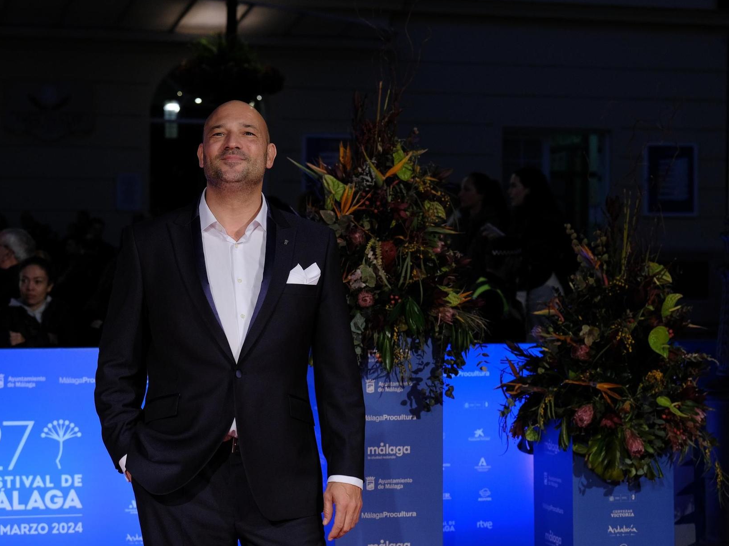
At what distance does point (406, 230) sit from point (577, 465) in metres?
1.20

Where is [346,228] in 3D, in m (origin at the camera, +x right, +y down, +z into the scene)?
(-0.07, -0.18, 4.68)

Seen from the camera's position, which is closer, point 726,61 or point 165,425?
point 165,425

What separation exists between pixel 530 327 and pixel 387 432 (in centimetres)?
280

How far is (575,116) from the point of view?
17196mm

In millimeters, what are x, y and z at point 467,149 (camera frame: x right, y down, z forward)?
(1494, -1795, 16797)

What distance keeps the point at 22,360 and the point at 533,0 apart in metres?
13.1

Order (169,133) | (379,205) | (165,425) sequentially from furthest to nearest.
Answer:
(169,133)
(379,205)
(165,425)

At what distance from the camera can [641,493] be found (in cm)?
482

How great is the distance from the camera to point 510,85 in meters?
16.9

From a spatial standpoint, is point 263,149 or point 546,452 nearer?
point 263,149

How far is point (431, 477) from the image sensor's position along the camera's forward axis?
4832 mm

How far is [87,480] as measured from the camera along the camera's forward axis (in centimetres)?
526

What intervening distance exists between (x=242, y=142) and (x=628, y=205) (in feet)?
7.38

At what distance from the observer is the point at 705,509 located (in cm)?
562

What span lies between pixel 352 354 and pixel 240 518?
1.89 ft

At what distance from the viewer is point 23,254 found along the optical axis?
7524mm

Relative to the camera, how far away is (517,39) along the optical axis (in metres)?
17.0

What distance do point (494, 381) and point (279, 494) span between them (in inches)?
108

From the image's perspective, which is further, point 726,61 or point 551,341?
point 726,61

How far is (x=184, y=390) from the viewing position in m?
3.22

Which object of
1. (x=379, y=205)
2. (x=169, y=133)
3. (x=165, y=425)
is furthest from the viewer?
(x=169, y=133)

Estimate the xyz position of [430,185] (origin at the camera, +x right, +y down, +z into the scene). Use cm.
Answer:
(28, -36, 485)
